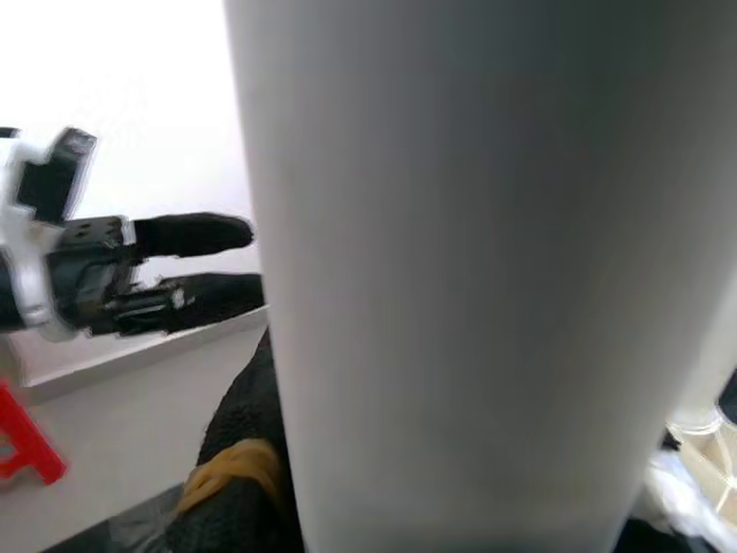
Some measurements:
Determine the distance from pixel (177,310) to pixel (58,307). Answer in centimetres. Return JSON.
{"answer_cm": 5.2}
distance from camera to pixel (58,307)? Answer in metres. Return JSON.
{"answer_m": 0.216}
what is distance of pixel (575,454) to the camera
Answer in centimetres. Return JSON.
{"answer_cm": 6.4}
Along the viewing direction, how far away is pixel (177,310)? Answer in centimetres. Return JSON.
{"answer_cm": 23.6}
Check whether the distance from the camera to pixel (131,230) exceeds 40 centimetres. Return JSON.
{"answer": false}
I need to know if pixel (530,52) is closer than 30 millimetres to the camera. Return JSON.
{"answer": false}
